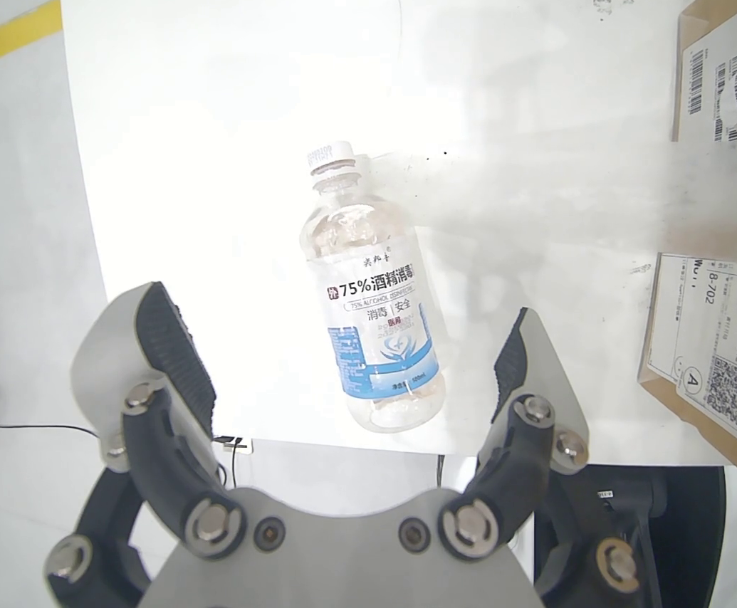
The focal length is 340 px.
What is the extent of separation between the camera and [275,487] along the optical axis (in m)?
1.091

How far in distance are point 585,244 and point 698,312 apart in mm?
71

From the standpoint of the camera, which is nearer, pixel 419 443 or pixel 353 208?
pixel 353 208

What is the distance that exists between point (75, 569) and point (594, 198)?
28.5cm

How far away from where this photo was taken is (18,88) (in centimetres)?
88.5

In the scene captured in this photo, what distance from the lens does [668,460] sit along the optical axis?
0.251 metres

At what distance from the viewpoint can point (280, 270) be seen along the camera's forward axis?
0.861 feet

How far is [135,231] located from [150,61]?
0.135 meters

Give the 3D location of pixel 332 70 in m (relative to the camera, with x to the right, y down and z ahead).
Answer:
(-0.024, -0.159, 0.222)

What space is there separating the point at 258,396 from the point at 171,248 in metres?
0.147

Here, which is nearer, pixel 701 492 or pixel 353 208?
pixel 353 208

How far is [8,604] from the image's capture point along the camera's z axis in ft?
5.173

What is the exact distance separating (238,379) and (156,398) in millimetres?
221

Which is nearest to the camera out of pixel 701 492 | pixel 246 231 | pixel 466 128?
pixel 466 128

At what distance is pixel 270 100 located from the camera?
0.233 metres

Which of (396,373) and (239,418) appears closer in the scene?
(396,373)

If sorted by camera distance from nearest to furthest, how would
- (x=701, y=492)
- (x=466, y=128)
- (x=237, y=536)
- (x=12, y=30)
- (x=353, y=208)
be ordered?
(x=237, y=536)
(x=353, y=208)
(x=466, y=128)
(x=701, y=492)
(x=12, y=30)

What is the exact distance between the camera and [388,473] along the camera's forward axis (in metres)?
1.000

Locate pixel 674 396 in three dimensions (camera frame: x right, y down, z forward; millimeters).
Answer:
(184, 56, 206)

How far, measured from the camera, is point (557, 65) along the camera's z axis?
0.670 ft

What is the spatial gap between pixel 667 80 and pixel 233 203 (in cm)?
29.8

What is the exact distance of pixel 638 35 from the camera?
0.193 meters

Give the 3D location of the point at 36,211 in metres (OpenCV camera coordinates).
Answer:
(-1.077, -0.298, 0.977)
